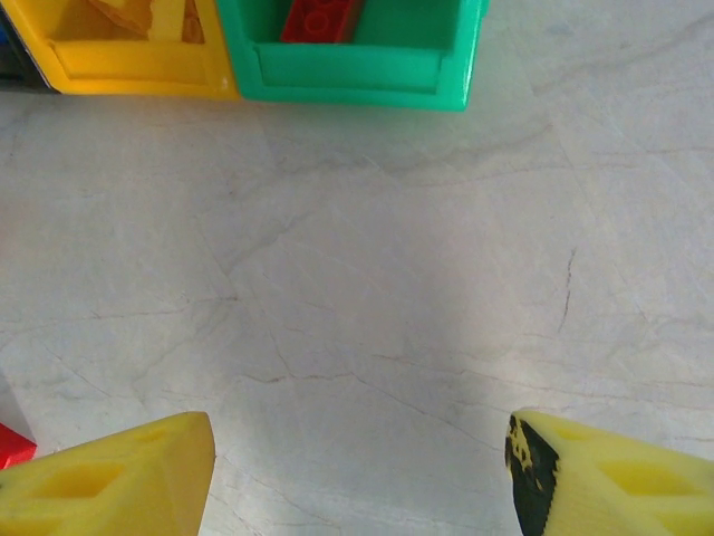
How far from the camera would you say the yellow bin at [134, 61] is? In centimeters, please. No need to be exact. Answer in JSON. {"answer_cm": 24}
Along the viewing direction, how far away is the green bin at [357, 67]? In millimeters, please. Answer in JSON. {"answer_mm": 213}
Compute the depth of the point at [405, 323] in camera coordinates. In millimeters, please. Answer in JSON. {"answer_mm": 243}
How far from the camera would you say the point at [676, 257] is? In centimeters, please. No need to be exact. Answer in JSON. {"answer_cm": 22}
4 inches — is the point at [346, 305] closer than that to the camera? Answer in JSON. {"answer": false}
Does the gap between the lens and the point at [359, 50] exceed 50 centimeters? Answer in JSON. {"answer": false}
